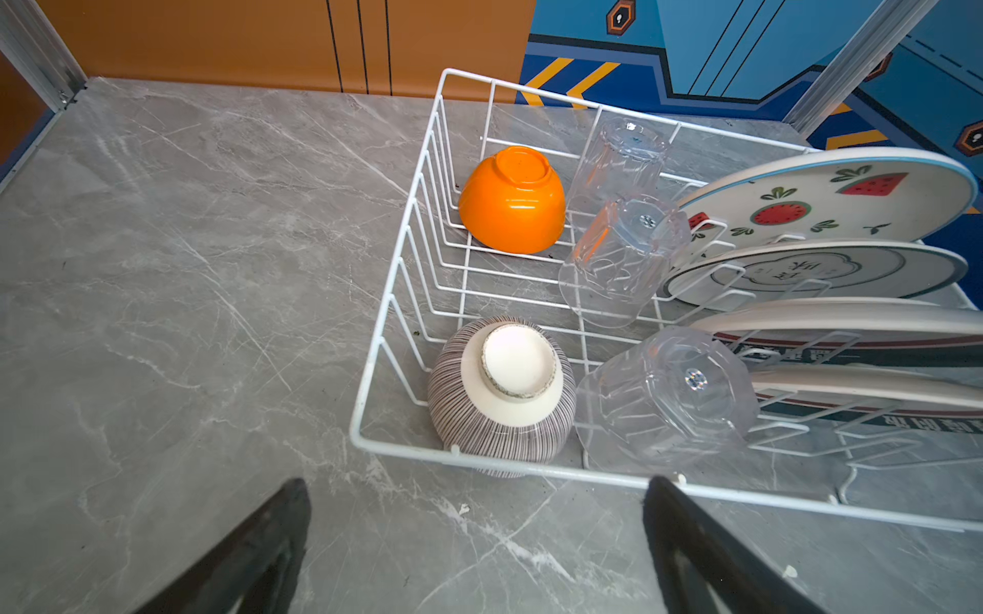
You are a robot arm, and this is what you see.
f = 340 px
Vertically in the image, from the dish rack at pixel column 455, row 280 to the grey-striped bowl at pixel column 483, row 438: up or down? Down.
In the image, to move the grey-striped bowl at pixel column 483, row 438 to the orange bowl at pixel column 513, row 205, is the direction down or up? Up.
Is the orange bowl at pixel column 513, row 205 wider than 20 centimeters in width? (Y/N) N.
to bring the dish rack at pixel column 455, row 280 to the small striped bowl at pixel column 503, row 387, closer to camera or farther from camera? Closer.
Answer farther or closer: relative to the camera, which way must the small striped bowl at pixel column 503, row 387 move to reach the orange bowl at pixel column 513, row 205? Farther.
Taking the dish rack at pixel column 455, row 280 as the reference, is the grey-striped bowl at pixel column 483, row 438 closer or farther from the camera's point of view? Closer.
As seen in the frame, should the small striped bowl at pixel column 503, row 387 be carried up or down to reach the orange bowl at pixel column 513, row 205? Up.
